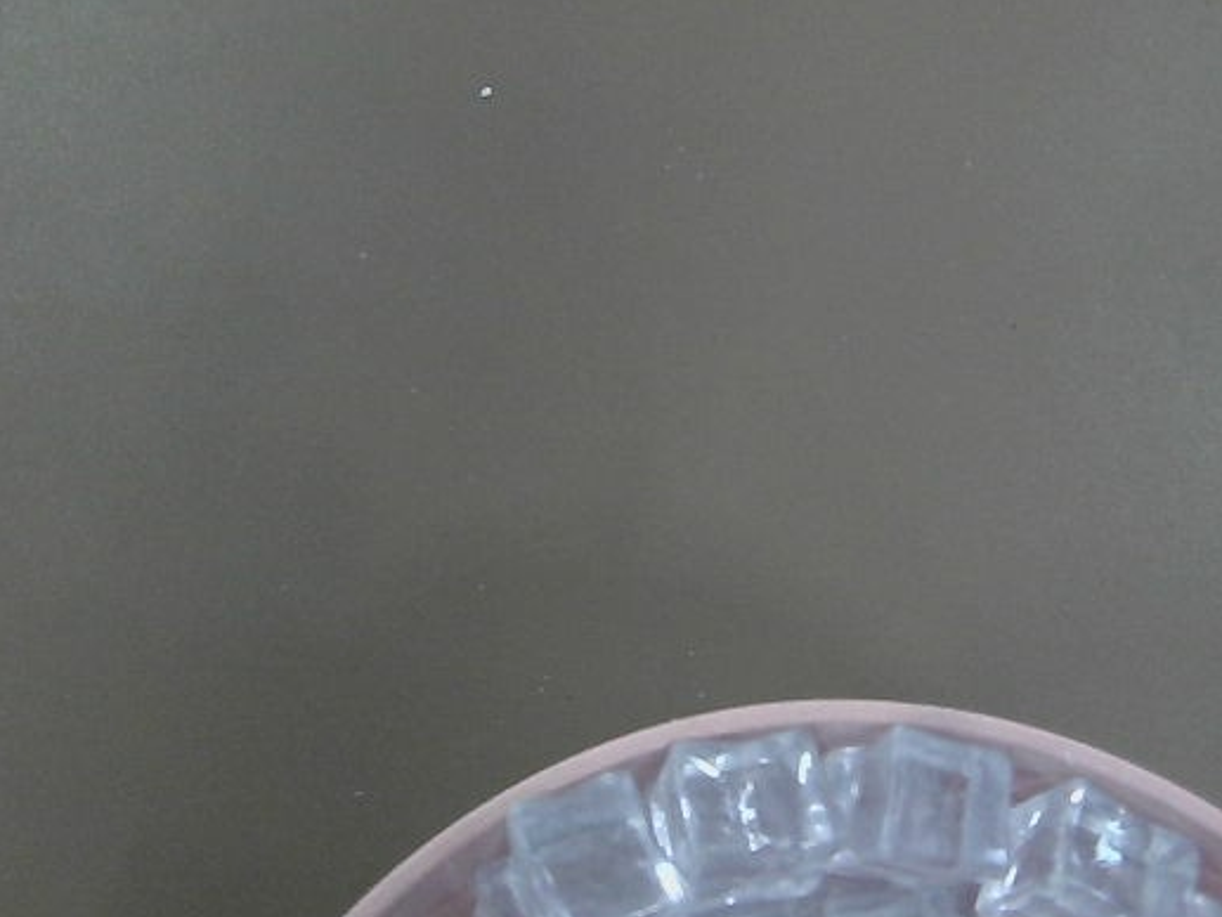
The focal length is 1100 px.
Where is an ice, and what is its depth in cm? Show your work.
Pixel: (736, 804)
Edge pixels: (652, 828), (826, 810)
Span in the image = sqrt((826 - 652)^2 + (828 - 810)^2) = 175 px
True span: about 2.7 cm
Distance from the camera = focal length * true span / span in the image = 1100 * 2.7 / 175 = 17.0 cm
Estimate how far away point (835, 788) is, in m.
0.170
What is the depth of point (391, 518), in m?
0.279
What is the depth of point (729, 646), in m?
0.272
